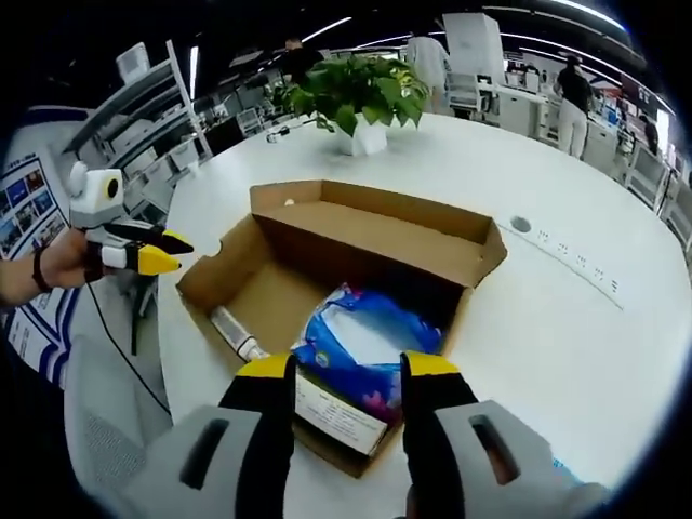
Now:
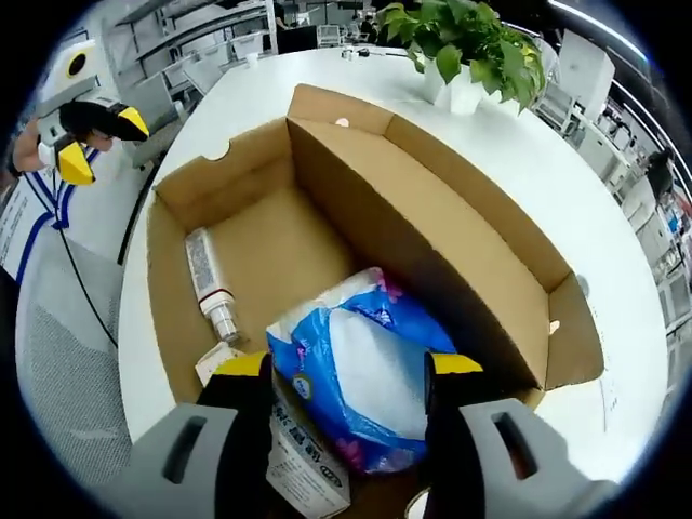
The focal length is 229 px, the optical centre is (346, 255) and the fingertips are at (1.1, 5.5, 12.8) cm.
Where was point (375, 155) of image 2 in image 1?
[321, 215]
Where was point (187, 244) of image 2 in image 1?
[213, 320]
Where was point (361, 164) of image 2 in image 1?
[314, 225]
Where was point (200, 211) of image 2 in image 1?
[216, 294]
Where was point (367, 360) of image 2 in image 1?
[356, 332]
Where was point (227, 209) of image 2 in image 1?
[233, 287]
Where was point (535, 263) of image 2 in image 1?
[464, 230]
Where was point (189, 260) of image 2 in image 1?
[219, 329]
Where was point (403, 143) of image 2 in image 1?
[337, 199]
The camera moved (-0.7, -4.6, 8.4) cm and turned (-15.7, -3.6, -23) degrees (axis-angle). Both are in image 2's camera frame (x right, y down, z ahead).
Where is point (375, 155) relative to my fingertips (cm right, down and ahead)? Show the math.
Same point in image 1: (321, 215)
Lens distortion: too large to triangulate
Depth by eye ~ 19.0 cm
Right of the camera ~ 2.6 cm
Down from the camera ~ -9.0 cm
Offset = (right, down, depth) - fingertips = (2.6, -9.0, 19.0) - (1.1, 5.5, 12.8) = (1.5, -14.5, 6.2) cm
Between the fingers? no
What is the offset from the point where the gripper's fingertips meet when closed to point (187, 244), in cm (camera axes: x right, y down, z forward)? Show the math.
Same point in image 1: (213, 320)
Lens distortion: large, but it mostly cancels out here
Corrected for the turn = (213, 320) rotated by (15.7, 3.6, 23) degrees = (230, 205)
Disparity in x = 230 - 187 = 43 px
Pixels from centre = 230 - 346 = -116 px
Depth = (focal length * move right - pixels from centre * move ahead) / disparity = (229 * (-0.7) - (-116) * 8.4) / 43 = (-160.3 - (-974.4)) / 43 = 814.1 / 43 = 18.9 cm
Right of the camera ~ -16.0 cm
Down from the camera ~ -1.0 cm
Offset = (right, down, depth) - fingertips = (-16.0, -1.0, 18.9) - (1.1, 5.5, 12.8) = (-17.1, -6.5, 6.1) cm
Between the fingers? no
